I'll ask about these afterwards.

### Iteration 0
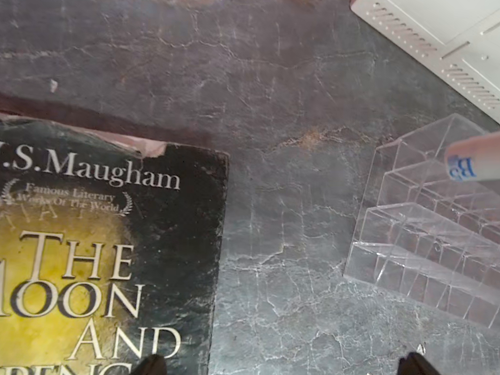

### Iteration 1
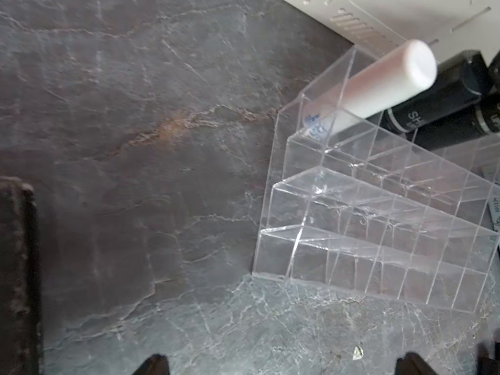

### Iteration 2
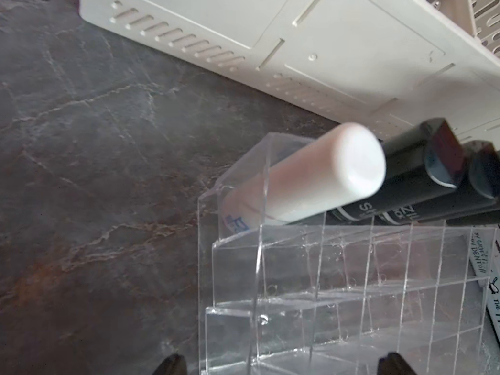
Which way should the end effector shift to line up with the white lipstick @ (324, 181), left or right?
right

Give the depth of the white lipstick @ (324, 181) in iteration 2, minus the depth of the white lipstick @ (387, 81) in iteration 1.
-4.4 centimeters

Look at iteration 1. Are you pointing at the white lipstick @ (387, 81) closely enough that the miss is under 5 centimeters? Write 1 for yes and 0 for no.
0

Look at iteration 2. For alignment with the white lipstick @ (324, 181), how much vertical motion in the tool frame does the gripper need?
up 5.3 centimeters

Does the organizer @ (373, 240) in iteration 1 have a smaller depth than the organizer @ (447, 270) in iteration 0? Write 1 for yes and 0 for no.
1

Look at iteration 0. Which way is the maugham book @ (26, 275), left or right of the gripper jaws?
left

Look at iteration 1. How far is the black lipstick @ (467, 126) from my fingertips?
approx. 12.7 centimeters

